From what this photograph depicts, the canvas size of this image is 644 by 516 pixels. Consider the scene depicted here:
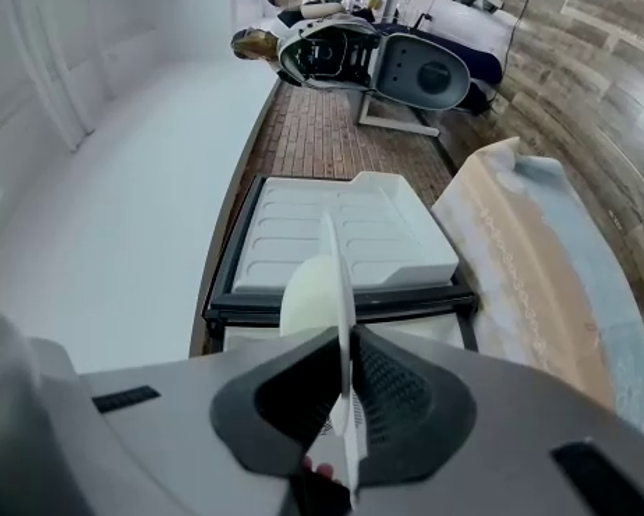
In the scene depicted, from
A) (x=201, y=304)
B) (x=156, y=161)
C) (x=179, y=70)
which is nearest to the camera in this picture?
(x=201, y=304)

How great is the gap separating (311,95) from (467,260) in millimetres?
1962

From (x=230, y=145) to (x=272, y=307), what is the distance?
1.010 metres

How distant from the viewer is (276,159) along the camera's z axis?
44.86 inches

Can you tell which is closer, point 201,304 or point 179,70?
point 201,304

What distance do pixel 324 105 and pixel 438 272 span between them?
5.881 feet

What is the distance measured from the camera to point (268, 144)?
3.927 feet

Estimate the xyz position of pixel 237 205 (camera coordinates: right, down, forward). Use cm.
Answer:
(-40.8, -24.1, 96.4)

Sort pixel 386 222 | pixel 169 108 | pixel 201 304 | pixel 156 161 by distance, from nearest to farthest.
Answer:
pixel 386 222
pixel 201 304
pixel 156 161
pixel 169 108

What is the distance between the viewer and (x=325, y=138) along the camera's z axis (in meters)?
1.287

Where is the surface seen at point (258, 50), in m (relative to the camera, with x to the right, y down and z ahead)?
(-0.317, -0.903, 0.665)

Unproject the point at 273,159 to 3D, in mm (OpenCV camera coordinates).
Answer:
(-291, -564, 1137)

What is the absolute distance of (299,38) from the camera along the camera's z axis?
547mm

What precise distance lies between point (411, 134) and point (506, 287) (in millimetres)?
1657

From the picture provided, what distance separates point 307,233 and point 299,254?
58 mm

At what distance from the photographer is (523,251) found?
10.23 inches

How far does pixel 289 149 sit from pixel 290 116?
43.7cm

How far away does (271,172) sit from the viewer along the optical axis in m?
1.089

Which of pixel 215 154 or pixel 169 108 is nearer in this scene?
pixel 215 154

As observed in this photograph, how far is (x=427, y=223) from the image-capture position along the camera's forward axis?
42.3 cm

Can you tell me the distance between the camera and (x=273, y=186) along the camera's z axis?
52.0cm

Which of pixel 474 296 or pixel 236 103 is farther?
pixel 236 103

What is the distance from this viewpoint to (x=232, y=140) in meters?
0.993
